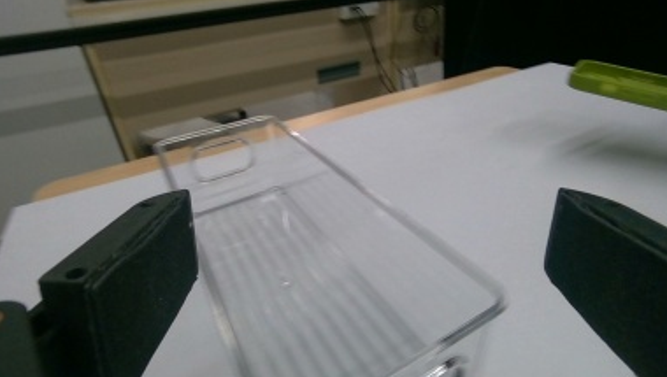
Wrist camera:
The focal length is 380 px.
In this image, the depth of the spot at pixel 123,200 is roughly 377 millimetres.
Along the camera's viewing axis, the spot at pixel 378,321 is 229 millimetres out.
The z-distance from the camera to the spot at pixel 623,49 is 1130 millimetres.
